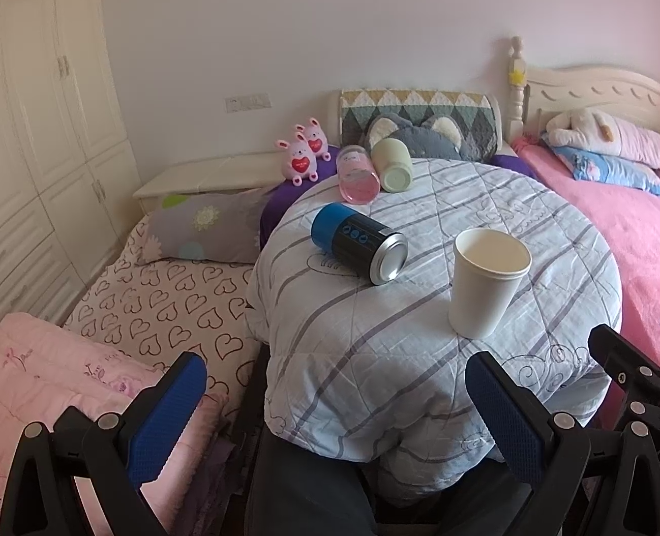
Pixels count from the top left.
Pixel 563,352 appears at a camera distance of 25.2 centimeters.
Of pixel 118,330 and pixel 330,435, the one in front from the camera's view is pixel 330,435.
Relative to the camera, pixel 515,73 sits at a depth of 99.9 centimeters.
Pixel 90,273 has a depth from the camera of 149.0 centimeters.
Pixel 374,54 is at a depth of 116.9 centimeters.
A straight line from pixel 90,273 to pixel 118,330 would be 90.7 centimeters long.
